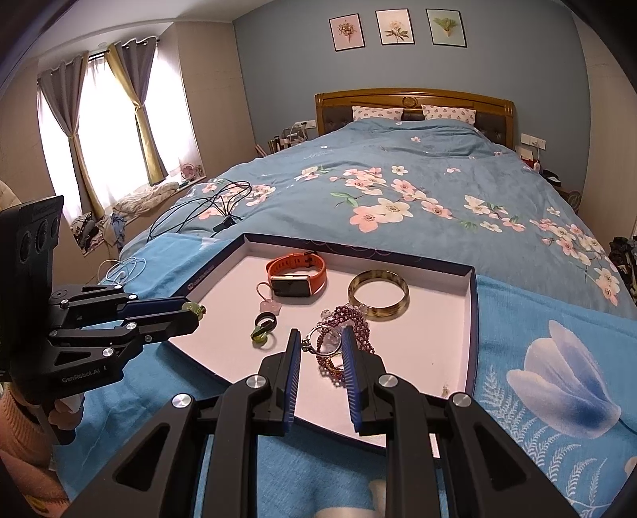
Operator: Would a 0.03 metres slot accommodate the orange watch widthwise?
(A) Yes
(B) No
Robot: B
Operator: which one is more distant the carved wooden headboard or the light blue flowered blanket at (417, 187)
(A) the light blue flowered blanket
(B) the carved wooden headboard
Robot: B
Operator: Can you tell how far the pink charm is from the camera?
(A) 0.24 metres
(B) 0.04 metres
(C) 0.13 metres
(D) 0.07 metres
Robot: A
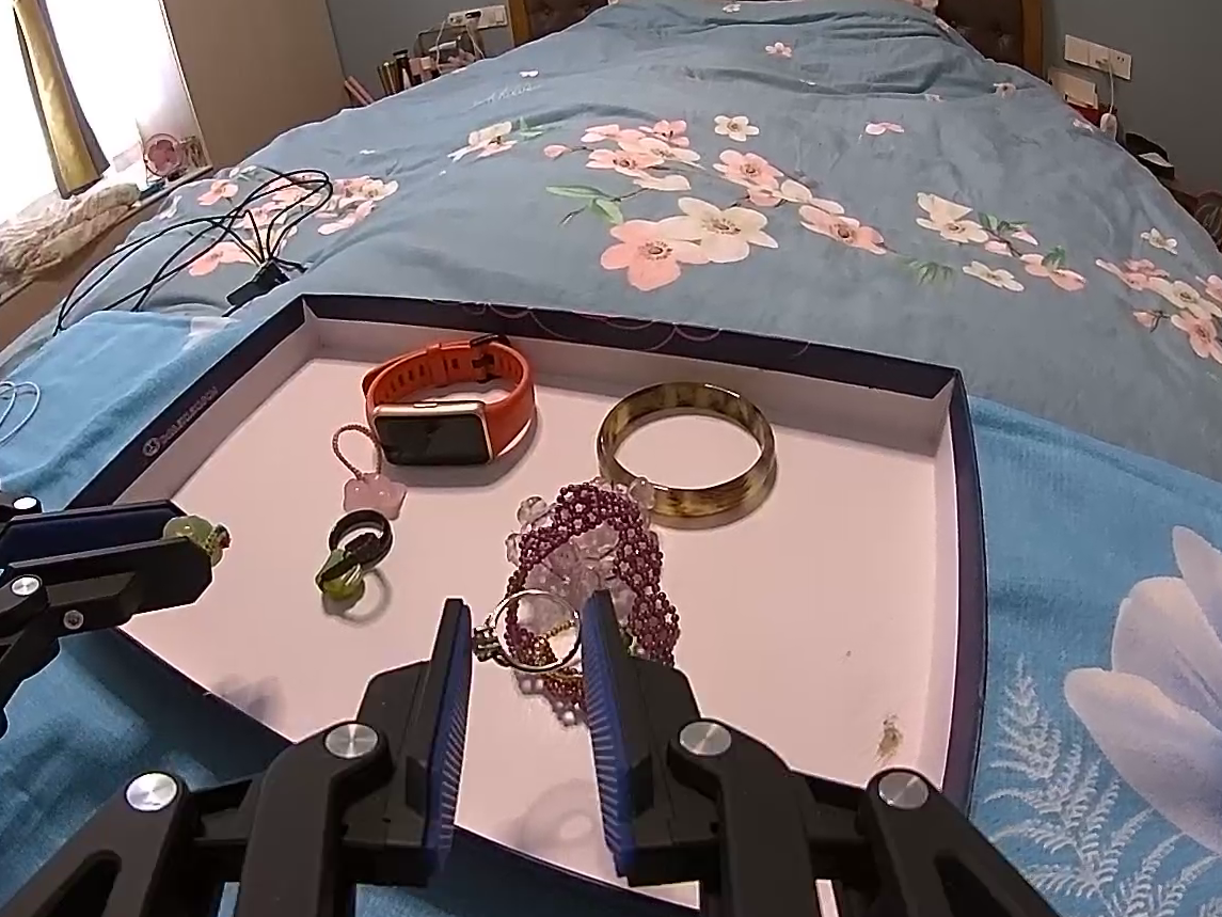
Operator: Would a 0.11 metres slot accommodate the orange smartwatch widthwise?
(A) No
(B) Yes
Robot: B
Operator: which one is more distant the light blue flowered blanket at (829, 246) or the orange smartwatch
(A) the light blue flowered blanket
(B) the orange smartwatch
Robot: A
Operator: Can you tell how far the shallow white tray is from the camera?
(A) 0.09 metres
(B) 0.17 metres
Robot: B
